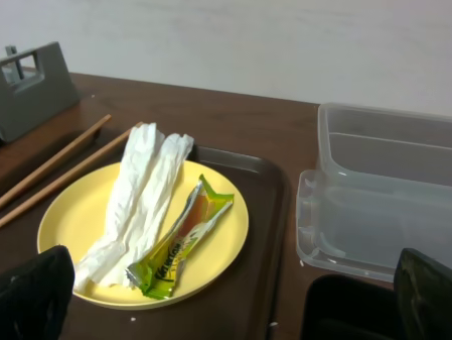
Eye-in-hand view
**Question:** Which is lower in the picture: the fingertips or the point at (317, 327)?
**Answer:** The point at (317, 327)

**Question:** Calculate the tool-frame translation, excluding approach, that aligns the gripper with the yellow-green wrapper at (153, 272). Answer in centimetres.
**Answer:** 6.0 centimeters left / 11.5 centimeters down

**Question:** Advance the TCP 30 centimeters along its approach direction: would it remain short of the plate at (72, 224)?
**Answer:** No

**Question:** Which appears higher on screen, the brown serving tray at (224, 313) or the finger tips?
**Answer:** The finger tips

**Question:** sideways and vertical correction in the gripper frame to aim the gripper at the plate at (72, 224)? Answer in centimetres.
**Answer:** 14.7 centimeters left / 11.2 centimeters down

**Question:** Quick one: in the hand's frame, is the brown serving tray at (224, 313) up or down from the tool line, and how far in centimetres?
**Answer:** 13.9 centimeters down

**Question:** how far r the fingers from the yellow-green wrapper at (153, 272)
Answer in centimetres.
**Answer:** About 17.6 centimeters

